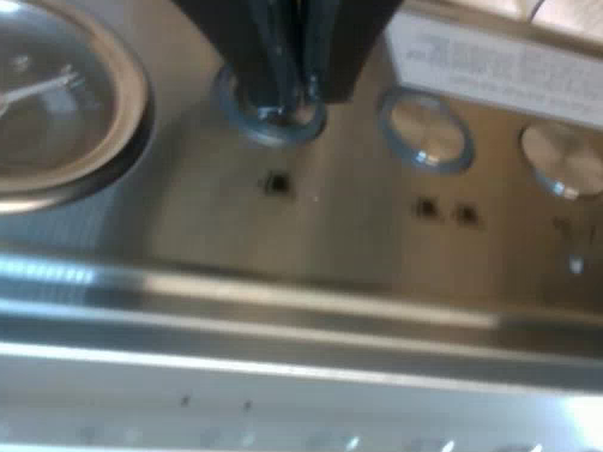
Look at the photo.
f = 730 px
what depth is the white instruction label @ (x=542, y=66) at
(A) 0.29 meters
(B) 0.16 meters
(B)
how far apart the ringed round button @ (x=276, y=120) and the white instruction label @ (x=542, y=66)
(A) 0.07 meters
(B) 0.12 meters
(A)
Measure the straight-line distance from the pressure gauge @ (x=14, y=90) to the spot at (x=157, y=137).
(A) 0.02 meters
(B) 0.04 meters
(A)
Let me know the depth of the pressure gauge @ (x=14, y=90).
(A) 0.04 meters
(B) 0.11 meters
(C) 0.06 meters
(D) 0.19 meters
(B)
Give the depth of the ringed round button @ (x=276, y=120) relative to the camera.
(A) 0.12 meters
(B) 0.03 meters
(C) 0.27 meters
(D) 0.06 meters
(A)
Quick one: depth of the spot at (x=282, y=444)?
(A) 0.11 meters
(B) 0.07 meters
(A)
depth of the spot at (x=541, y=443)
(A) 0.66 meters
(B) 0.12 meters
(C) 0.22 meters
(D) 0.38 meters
(B)
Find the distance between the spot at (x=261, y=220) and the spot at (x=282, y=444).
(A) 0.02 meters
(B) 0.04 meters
(B)
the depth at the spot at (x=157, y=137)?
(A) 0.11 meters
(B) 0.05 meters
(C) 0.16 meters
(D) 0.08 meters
(A)
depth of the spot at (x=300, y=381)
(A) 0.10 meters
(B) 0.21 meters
(A)
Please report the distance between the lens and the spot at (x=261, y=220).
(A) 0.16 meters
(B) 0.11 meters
(B)
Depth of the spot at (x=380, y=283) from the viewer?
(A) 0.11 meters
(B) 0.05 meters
(A)
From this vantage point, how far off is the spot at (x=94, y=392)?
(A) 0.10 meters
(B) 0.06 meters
(A)
